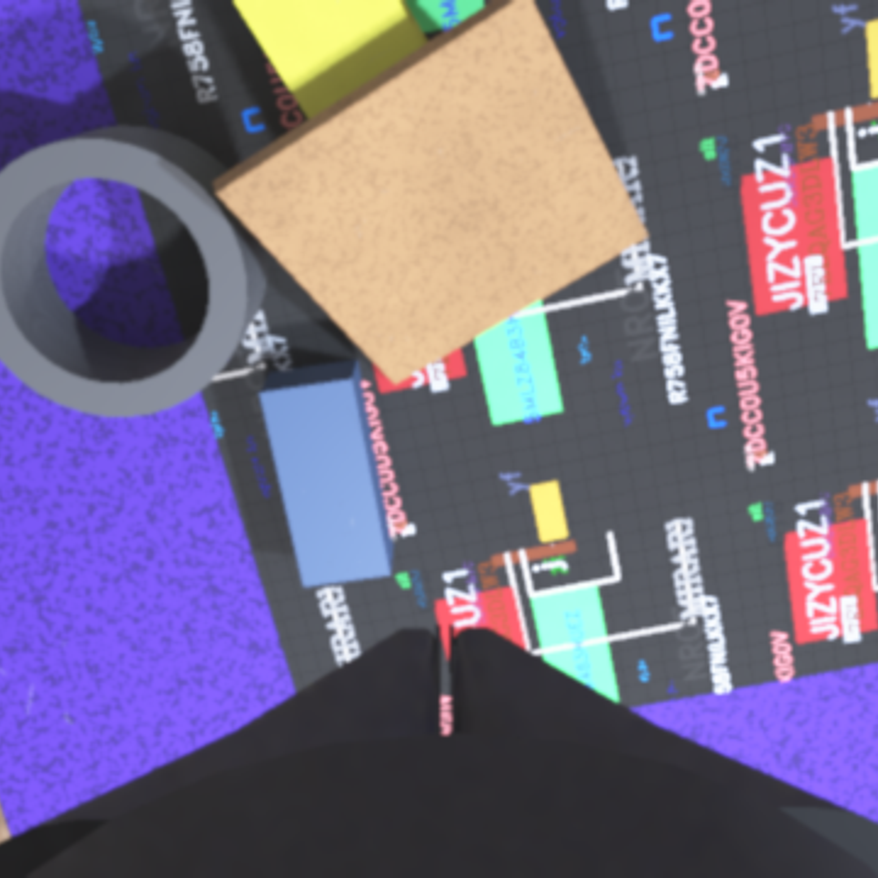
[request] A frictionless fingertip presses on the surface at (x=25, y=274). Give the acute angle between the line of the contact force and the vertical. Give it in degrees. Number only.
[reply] 90
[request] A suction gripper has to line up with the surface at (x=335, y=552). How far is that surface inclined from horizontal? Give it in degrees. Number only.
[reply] 0
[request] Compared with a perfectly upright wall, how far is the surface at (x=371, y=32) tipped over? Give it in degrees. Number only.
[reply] 90
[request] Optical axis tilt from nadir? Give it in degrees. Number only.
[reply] 21
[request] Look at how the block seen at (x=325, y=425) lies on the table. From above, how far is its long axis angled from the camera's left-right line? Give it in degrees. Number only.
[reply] 81
